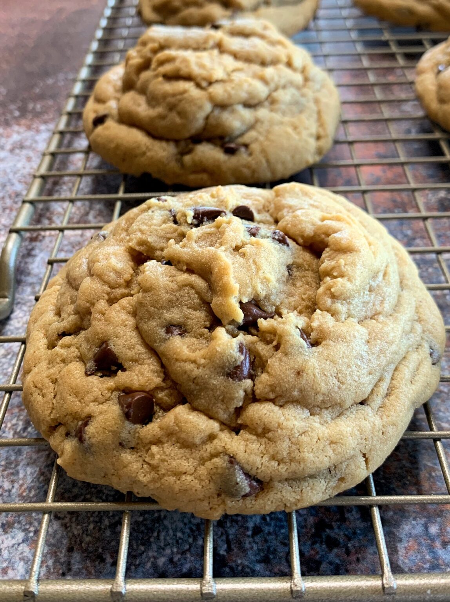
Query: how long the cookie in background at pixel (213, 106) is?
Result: 89 millimeters
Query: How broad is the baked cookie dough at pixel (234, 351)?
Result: 102 millimeters
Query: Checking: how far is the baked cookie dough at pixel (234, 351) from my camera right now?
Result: 157 millimeters
